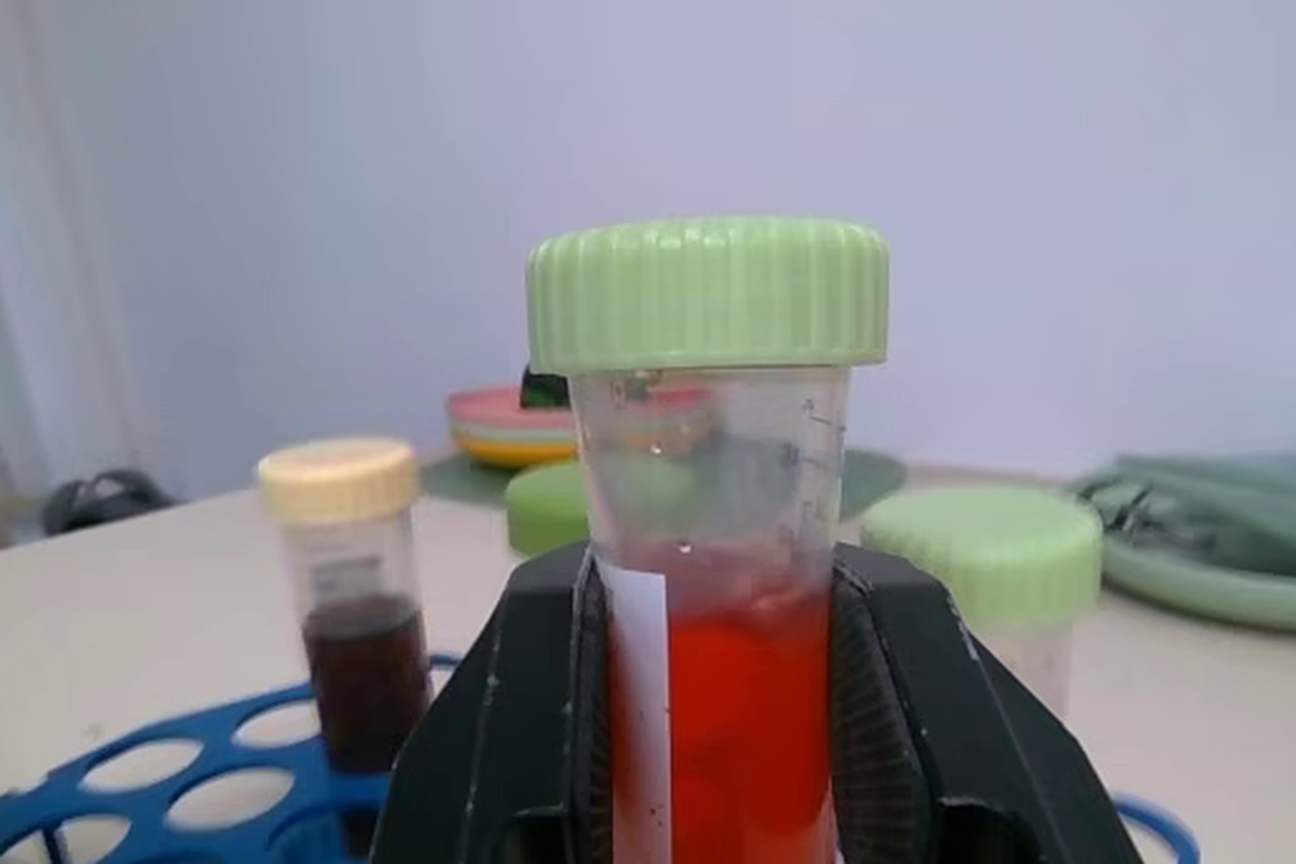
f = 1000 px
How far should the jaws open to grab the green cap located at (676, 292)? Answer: 11mm
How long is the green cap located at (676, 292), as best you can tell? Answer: 30mm
